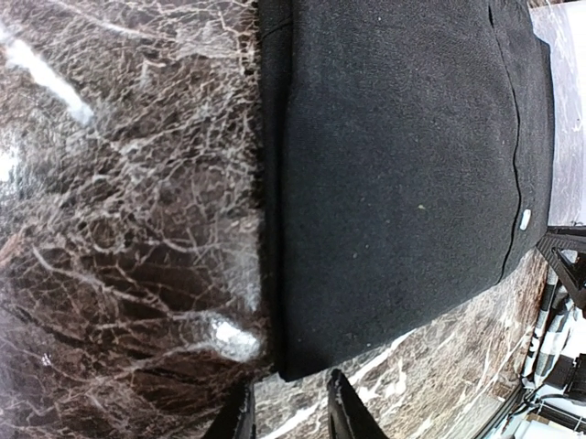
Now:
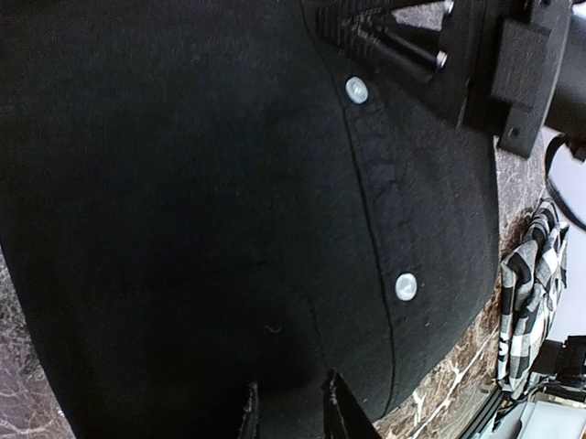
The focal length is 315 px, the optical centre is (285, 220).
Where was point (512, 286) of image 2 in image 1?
[554, 284]
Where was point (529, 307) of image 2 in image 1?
[567, 305]
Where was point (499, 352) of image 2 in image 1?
[530, 348]
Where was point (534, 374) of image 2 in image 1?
[545, 386]
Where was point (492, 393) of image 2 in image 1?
[511, 394]
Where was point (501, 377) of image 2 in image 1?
[526, 374]
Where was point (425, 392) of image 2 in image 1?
[491, 357]
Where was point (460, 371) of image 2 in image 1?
[509, 350]
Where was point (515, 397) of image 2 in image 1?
[526, 402]
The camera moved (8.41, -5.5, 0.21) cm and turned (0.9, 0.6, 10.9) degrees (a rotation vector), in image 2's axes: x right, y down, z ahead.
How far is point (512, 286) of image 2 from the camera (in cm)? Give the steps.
In image 1: (554, 284)
Lens distortion: too large to triangulate
Estimated depth ≈ 28.6 cm
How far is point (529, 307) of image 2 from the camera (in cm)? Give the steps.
In image 1: (567, 305)
Lens distortion: too large to triangulate
Estimated depth ≈ 26.6 cm
